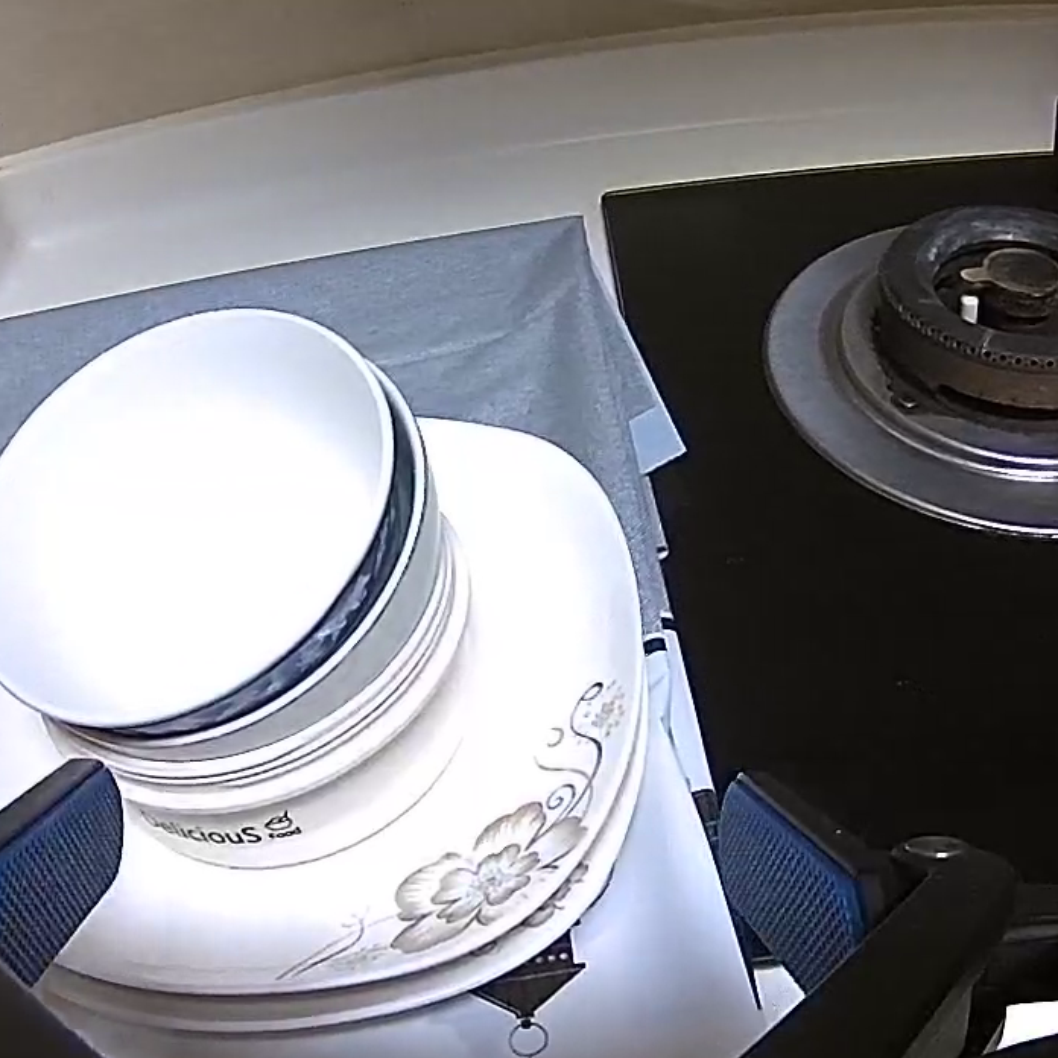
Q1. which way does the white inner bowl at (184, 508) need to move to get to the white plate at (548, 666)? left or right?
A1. right

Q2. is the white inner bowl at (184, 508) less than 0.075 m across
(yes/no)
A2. no

